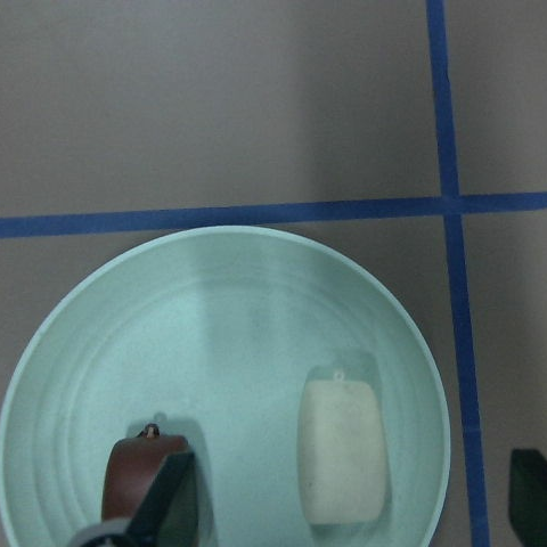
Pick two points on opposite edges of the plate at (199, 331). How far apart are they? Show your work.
Real size ≈ 19.0 cm
Edge pixels: (9, 386), (441, 386)
Size in the image = 441 − 9 = 432 px
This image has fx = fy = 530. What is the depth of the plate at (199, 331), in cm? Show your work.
Distance from the camera = focal length × real size / size in the image = 530 × 19.0 / 432 = 23.3 cm
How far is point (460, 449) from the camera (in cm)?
27.3
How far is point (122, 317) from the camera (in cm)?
25.0
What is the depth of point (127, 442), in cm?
23.4
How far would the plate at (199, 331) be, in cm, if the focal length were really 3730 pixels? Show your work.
Distance from the camera = focal length × real size / size in the image = 3730 × 19.0 / 432 = 164.1 cm
